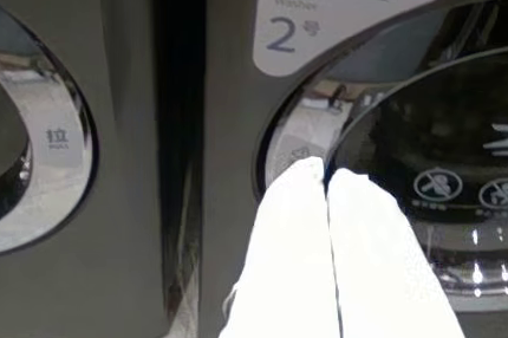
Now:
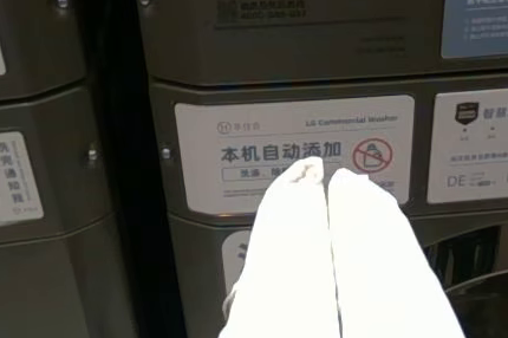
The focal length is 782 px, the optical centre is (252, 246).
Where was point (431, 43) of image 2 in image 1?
out of view
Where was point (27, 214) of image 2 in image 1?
out of view
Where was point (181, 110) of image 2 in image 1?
out of view
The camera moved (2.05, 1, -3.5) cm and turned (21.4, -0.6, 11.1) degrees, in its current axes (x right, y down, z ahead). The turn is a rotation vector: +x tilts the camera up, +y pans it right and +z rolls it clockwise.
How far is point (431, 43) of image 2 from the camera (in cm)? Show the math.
Match in image 1: out of view, so can't triangulate
Depth by eye ≈ 58.7 cm
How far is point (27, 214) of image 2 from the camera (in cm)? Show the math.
Match in image 1: out of view, so can't triangulate
Depth by eye ≈ 67.5 cm
